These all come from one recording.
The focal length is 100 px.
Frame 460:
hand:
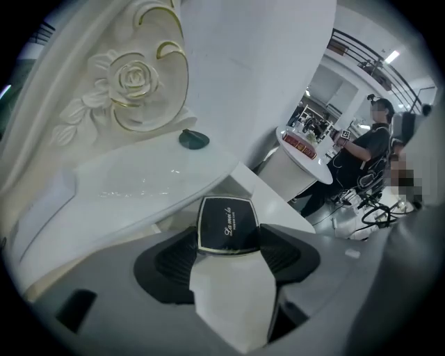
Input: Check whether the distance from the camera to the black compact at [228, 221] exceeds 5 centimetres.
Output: yes
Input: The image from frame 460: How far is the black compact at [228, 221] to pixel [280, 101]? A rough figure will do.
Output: ~78 centimetres
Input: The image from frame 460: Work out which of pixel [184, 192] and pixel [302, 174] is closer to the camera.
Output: pixel [184, 192]
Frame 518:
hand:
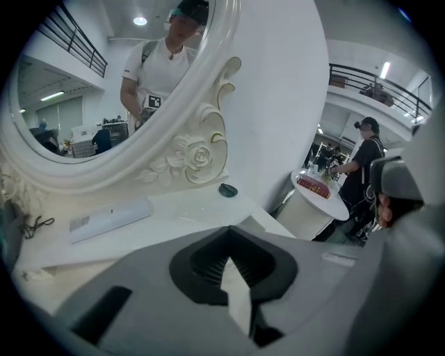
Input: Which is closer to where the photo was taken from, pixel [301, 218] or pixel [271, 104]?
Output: pixel [271, 104]
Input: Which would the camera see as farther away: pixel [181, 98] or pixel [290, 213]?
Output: pixel [290, 213]
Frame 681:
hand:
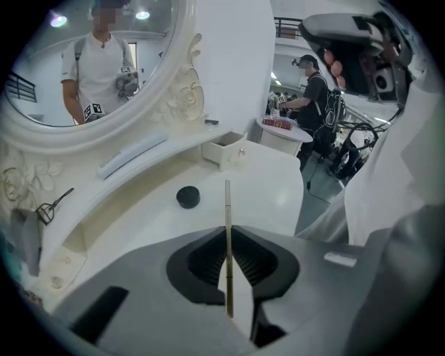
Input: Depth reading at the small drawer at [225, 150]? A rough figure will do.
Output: ~27 centimetres
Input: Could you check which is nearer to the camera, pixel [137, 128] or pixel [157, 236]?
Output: pixel [157, 236]
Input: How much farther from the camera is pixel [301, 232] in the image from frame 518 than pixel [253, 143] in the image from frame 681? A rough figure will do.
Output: 18 centimetres
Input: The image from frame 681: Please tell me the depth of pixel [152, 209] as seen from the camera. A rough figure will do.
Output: ~20 centimetres
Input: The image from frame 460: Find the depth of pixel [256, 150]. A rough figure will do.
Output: ~89 centimetres
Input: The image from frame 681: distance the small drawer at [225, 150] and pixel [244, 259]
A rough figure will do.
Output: ~24 centimetres
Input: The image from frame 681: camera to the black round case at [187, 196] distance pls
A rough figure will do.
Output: ~21 centimetres
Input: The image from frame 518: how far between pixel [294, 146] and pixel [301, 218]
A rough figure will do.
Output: ~55 centimetres
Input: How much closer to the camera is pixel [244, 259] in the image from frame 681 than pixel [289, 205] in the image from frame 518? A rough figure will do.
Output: 73 centimetres
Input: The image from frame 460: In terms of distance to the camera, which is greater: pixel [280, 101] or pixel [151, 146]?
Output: pixel [280, 101]
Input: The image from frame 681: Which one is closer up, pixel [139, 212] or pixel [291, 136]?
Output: pixel [139, 212]
